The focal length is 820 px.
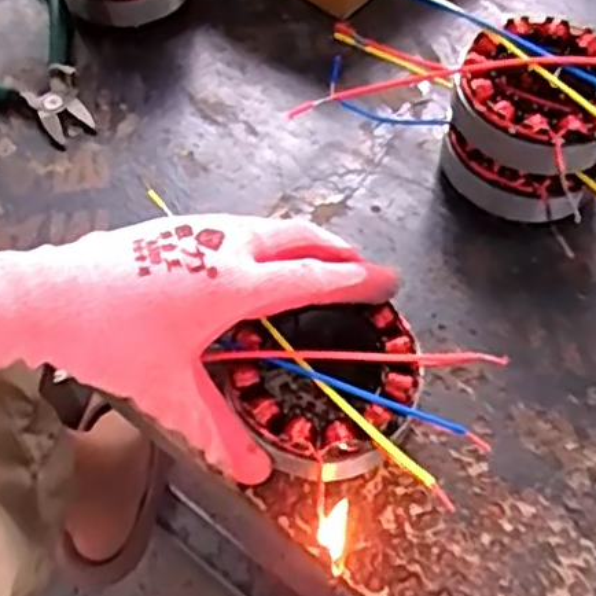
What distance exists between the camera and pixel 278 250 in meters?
0.357

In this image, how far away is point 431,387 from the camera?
1.319ft

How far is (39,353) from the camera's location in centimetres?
32.9

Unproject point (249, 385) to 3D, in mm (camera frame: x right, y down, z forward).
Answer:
(-21, 37, 367)

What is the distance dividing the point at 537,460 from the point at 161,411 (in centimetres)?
17.0

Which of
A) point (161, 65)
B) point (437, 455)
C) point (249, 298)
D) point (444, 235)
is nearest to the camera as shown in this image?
point (249, 298)

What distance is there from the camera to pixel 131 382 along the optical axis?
33.7 cm

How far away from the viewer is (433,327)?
0.417m

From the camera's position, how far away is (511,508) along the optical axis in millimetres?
373

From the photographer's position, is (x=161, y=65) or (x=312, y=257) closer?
(x=312, y=257)

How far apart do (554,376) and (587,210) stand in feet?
0.340

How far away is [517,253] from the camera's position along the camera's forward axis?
1.438 feet

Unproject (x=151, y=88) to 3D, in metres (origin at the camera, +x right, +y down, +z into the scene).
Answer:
(-0.091, -0.130, 0.500)

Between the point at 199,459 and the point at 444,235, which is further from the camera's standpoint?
the point at 444,235

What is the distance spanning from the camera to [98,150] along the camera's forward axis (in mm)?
478

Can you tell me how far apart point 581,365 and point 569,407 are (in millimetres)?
23

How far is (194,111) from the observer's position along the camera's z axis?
1.598 ft

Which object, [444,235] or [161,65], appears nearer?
[444,235]

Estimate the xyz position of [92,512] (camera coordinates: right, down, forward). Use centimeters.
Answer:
(-16.8, 17.3, 70.6)

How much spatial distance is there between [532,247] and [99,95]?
275 millimetres

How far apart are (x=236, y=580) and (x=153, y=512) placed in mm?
94

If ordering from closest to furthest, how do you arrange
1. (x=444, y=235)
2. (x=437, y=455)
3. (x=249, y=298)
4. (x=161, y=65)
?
(x=249, y=298)
(x=437, y=455)
(x=444, y=235)
(x=161, y=65)

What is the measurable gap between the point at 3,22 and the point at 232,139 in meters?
0.188
